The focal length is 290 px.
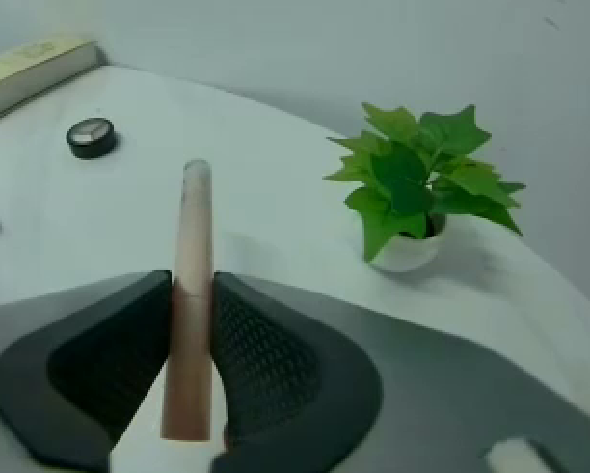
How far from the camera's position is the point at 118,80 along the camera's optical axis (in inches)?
12.47

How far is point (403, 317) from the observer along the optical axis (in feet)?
0.651

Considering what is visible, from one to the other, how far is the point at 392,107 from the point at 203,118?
207 millimetres

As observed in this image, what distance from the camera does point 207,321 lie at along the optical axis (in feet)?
0.370

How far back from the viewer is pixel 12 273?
150 mm

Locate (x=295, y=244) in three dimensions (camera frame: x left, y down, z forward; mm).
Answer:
(-1, 6, 217)

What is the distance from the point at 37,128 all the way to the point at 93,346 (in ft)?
1.079

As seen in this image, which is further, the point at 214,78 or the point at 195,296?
the point at 214,78

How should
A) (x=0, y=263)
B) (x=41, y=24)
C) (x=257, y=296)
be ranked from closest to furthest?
1. (x=257, y=296)
2. (x=0, y=263)
3. (x=41, y=24)

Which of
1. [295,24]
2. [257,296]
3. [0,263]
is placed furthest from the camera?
[295,24]

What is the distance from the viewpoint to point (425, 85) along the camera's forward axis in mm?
276

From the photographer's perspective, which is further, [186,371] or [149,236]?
[149,236]

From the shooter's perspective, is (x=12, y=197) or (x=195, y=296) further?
(x=12, y=197)

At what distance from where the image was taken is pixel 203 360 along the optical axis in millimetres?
109

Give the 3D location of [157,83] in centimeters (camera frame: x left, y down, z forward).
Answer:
(17.9, -20.0, 32.3)

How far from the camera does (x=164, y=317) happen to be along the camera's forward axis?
106 mm

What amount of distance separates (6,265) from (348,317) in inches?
8.75

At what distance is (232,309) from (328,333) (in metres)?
0.035

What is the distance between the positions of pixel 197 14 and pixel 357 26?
0.186 meters

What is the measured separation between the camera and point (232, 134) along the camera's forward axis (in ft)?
0.920

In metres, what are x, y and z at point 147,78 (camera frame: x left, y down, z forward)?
(0.201, -0.217, 0.330)

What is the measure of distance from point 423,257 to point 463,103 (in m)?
0.193

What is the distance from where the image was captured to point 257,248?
20.9 cm
